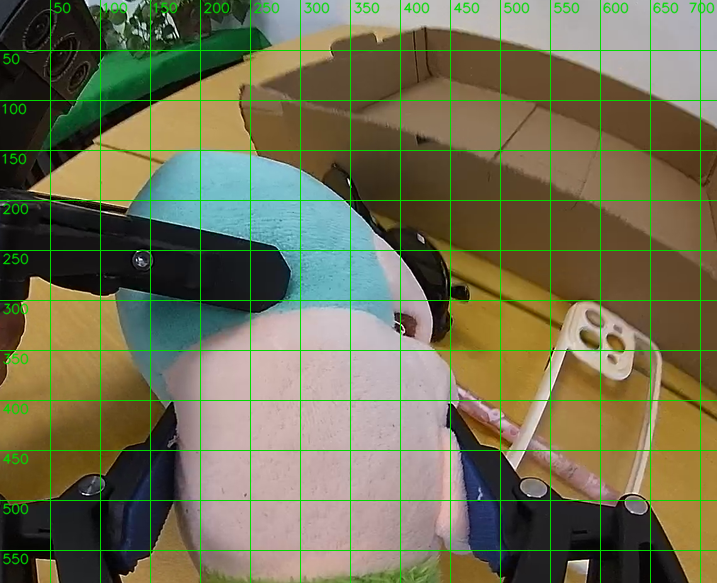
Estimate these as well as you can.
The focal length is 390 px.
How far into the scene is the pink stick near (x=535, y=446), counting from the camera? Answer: 170 millimeters
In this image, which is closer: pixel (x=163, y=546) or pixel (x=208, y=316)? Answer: pixel (x=208, y=316)
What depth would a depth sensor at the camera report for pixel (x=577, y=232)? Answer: 196 millimeters
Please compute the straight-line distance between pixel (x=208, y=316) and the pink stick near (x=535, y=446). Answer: 165 millimeters
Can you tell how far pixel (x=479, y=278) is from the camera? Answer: 246 millimeters
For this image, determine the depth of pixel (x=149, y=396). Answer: 197 millimeters
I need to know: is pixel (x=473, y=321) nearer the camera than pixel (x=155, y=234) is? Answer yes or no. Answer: no
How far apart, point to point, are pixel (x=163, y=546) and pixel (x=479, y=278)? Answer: 242 millimeters
